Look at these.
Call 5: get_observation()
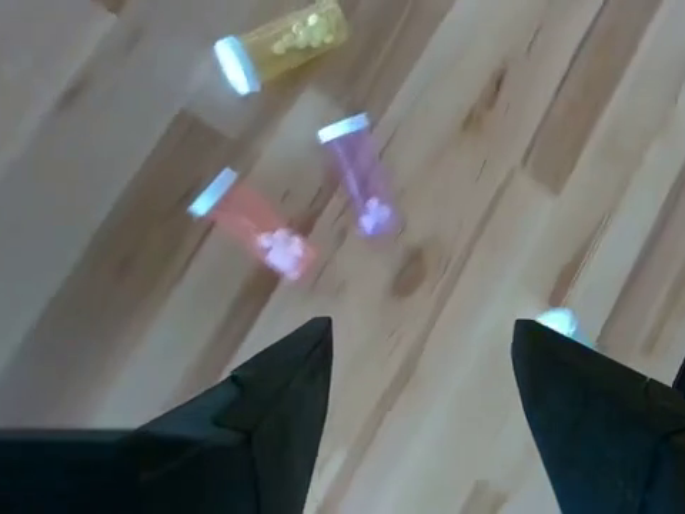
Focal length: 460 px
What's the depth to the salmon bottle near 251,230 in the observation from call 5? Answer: 9.9 inches
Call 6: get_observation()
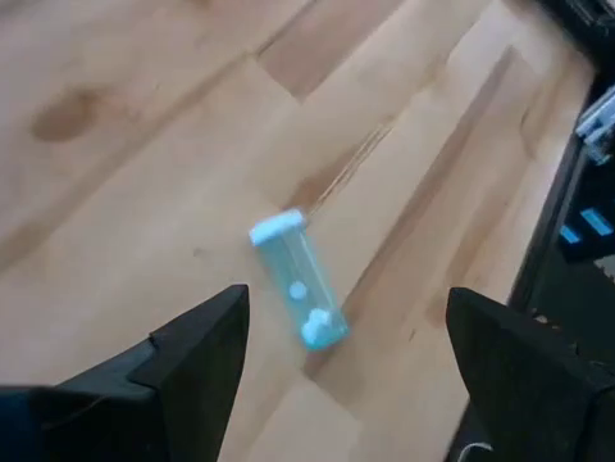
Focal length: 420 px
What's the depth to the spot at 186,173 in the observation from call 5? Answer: 9.5 inches
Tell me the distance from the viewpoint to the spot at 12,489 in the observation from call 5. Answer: 1.5 inches
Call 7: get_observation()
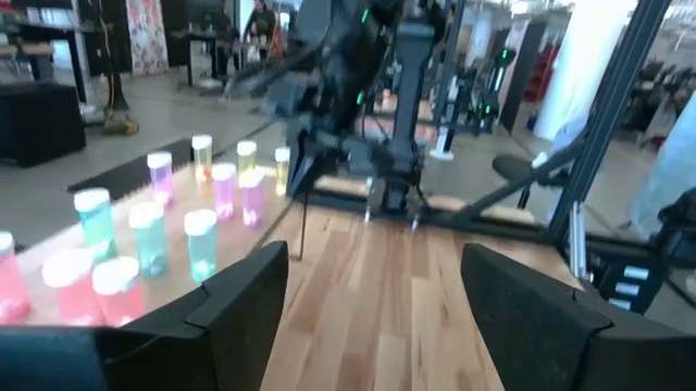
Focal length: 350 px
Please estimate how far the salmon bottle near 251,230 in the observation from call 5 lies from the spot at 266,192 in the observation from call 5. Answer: 0.9 inches
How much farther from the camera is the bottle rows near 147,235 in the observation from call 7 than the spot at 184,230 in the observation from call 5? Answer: 2.4 inches
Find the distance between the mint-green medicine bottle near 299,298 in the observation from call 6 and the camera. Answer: 7.9 inches
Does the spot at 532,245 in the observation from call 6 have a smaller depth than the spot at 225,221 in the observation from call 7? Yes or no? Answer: yes
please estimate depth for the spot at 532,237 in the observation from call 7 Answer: 30.0 inches
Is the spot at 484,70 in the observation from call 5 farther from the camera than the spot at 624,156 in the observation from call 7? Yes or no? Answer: no
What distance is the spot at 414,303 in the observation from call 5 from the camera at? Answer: 11.0 inches
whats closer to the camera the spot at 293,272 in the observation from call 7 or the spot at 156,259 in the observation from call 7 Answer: the spot at 156,259 in the observation from call 7
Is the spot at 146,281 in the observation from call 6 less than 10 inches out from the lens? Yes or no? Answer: yes
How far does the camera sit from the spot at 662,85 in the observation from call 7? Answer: 189.9 inches
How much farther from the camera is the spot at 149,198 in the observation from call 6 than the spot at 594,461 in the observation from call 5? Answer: 4.9 inches
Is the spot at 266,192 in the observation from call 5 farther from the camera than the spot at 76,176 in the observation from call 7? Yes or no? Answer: no
